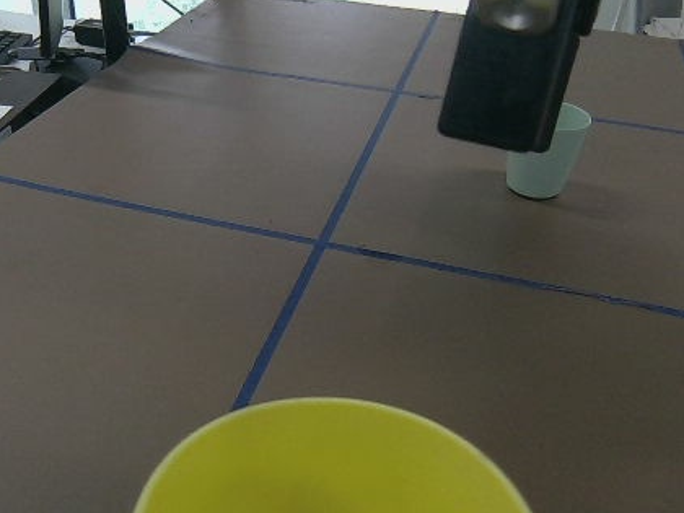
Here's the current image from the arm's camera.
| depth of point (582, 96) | 1068 mm |
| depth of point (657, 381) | 589 mm |
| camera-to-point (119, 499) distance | 450 mm |
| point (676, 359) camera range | 614 mm |
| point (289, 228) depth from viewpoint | 728 mm |
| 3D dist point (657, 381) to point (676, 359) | 37 mm |
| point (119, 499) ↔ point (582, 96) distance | 853 mm |
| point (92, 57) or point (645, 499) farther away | point (92, 57) |
